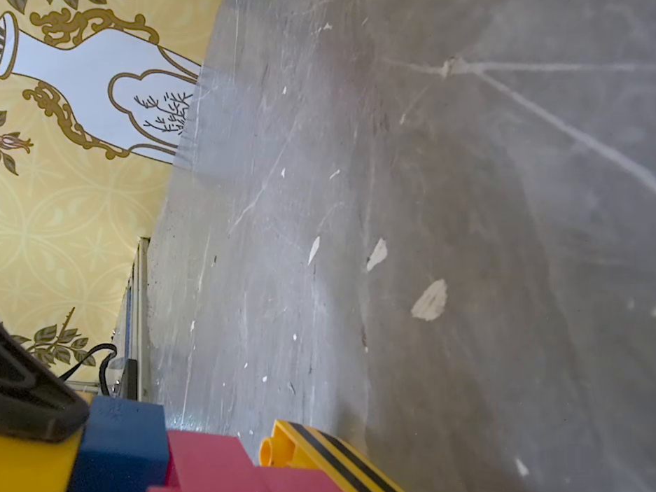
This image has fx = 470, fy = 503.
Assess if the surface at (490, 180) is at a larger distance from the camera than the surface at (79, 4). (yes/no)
No.

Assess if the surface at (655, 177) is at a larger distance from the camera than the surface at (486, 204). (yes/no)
No.

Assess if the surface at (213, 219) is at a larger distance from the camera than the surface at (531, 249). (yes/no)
Yes.

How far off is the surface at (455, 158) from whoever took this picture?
About 13.4 cm from the camera.

